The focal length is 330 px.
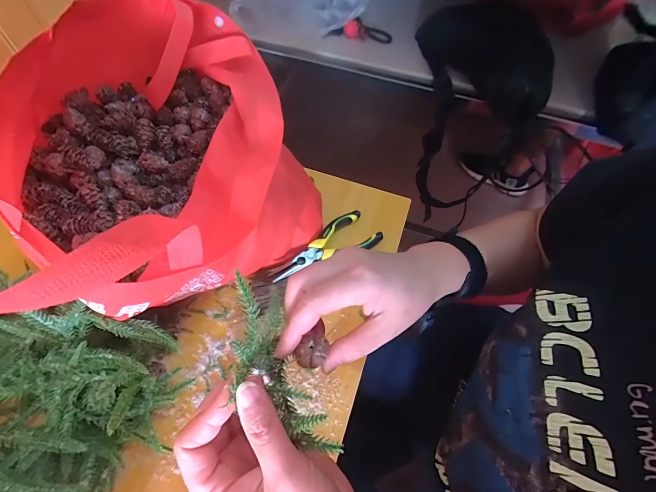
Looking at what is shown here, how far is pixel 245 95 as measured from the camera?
1.232ft

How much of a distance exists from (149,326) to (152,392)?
0.064 metres

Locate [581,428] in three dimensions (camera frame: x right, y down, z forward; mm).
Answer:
(144, 104, 188)

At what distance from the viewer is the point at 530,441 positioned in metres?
0.200

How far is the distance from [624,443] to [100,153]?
512 millimetres

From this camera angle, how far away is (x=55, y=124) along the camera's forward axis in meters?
0.391

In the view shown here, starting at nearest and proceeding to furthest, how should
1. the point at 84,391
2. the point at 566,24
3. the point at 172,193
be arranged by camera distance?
the point at 84,391
the point at 172,193
the point at 566,24

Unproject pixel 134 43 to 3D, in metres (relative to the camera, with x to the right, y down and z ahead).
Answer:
(-0.237, -0.248, 0.406)

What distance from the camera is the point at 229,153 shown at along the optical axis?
35.5 cm

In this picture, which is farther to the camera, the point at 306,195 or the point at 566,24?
the point at 566,24

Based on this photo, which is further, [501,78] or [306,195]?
[501,78]

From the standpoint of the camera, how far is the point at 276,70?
0.660 m

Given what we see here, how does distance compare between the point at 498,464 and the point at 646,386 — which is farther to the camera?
the point at 498,464

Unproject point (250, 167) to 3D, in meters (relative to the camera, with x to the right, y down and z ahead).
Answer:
(-0.080, -0.081, 0.342)

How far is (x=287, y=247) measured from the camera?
1.375 ft

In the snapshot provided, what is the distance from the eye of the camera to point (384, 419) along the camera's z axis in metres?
0.419

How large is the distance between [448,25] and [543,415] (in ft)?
2.011

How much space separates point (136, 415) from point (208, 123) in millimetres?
342

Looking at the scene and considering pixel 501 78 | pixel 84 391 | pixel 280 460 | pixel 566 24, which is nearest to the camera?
pixel 280 460

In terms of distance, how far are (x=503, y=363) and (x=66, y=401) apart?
0.347 m

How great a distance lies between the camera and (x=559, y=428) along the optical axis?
0.638 ft

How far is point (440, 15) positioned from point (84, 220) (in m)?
0.618

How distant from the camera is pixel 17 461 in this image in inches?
10.65
